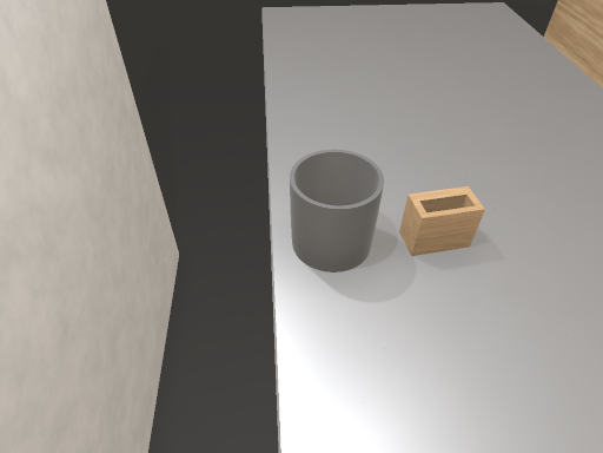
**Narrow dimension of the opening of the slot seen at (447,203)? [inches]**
approx. 0.7 inches

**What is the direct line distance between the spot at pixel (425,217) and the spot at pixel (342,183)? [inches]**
approx. 3.8 inches

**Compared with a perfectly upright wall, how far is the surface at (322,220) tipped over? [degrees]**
approx. 0°

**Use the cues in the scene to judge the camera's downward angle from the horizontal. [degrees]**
approx. 45°

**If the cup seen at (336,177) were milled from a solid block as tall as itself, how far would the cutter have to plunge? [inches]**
approx. 3.4 inches

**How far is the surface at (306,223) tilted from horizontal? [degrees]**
approx. 89°

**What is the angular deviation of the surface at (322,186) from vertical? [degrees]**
approx. 1°

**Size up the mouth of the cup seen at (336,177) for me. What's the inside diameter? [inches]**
approx. 3.1 inches

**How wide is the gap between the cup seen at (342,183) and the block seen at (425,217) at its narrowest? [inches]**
approx. 1.3 inches

